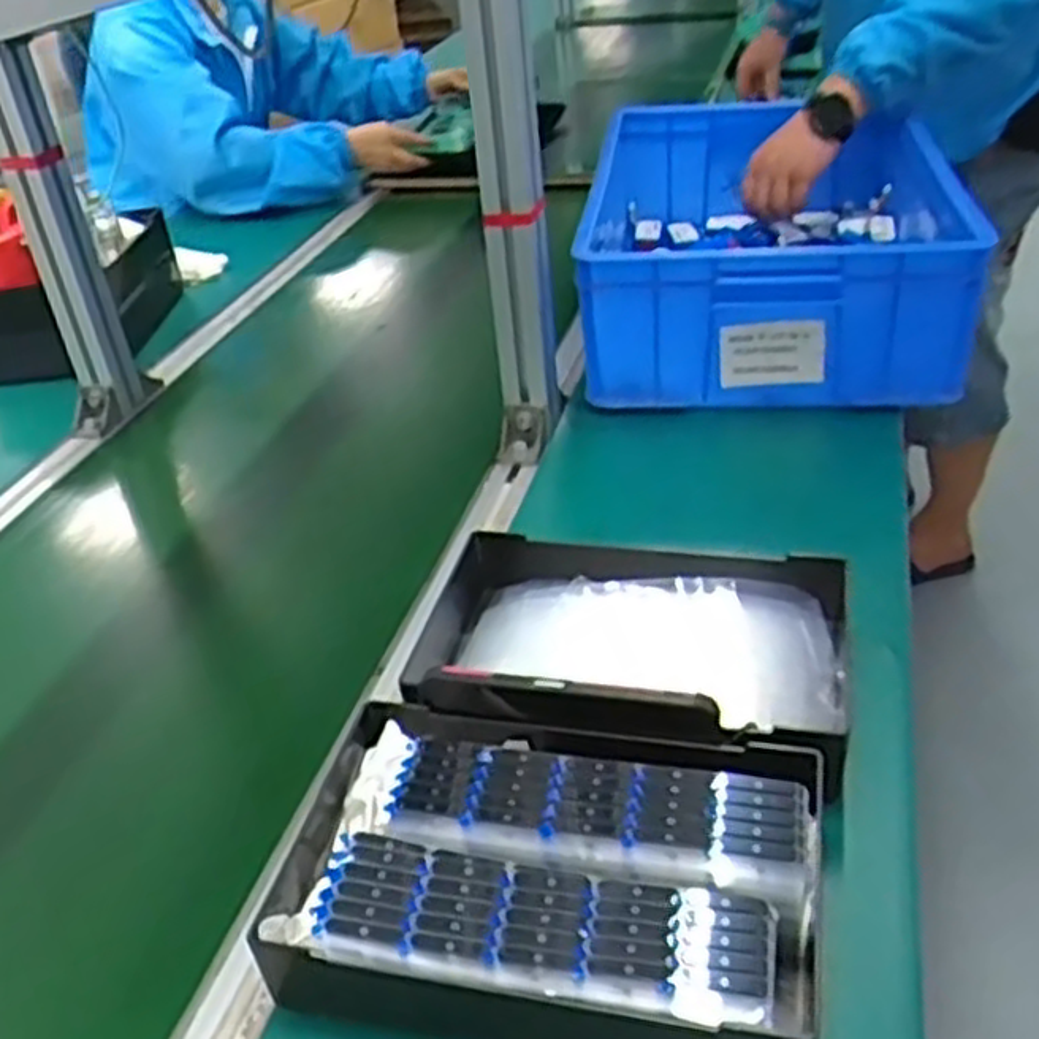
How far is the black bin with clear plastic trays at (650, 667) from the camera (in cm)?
64.7
